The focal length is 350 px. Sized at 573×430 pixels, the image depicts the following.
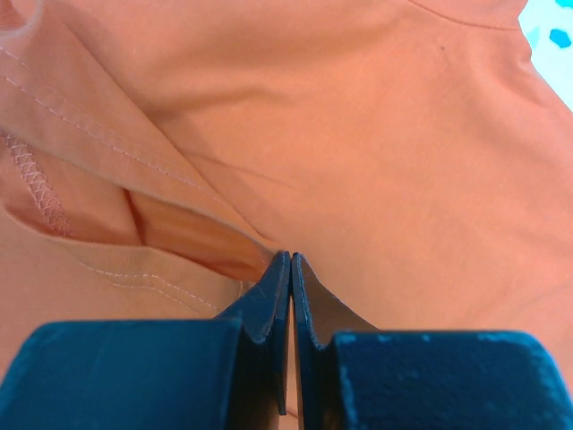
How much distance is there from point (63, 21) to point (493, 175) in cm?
20.5

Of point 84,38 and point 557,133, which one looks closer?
point 84,38

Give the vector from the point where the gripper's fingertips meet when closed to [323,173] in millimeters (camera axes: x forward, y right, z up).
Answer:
(17, 15, 40)

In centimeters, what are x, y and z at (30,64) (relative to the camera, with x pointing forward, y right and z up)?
(12.2, -9.2, 5.5)

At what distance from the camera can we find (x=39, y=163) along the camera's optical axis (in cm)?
13.6

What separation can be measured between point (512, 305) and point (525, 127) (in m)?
0.097

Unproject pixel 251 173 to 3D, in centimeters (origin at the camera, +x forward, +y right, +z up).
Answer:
(15.9, -1.9, 2.1)

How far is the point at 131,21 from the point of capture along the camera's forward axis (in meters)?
0.131

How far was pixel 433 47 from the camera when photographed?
16.6 cm

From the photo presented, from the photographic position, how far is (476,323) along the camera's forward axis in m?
0.194

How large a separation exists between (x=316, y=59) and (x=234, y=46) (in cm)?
3.7

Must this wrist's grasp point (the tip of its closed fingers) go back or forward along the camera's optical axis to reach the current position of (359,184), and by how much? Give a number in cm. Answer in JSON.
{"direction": "forward", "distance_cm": 2.1}

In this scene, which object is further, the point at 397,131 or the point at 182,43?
the point at 397,131

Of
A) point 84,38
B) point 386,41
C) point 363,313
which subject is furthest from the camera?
point 363,313

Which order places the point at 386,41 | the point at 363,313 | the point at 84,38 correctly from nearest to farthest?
the point at 84,38 < the point at 386,41 < the point at 363,313

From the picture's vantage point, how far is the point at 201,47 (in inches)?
5.45

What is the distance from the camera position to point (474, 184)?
0.601 ft

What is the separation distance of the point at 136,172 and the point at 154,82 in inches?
1.42

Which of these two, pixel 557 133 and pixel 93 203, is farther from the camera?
pixel 557 133

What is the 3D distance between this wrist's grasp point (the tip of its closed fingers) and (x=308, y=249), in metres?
0.022

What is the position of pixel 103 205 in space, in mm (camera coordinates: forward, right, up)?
(144, -78, 6)

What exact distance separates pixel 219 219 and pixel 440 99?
120mm

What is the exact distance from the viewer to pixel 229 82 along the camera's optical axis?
0.147m

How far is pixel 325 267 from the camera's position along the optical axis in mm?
173

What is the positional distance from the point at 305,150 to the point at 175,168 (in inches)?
2.30

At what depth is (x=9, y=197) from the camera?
0.137m

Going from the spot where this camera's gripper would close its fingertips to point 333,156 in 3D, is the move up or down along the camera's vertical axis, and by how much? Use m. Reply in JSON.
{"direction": "up", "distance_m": 0.048}
